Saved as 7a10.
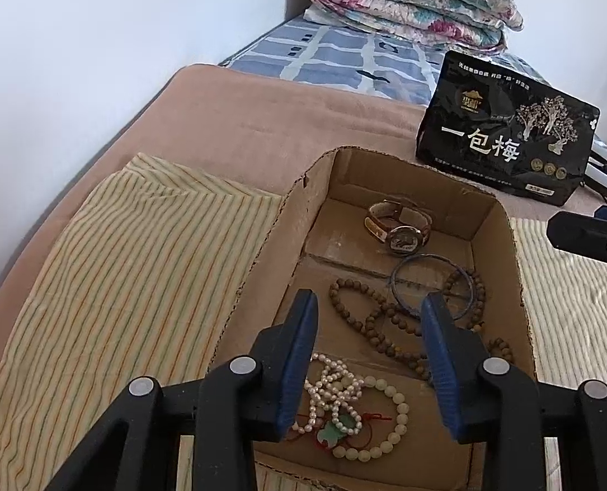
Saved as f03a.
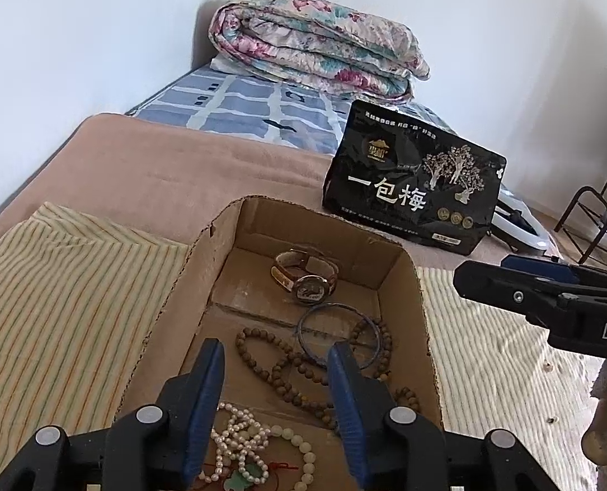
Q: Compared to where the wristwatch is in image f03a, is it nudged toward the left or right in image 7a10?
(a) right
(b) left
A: (a) right
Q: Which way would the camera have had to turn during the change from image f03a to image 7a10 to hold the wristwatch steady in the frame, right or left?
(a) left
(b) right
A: (b) right
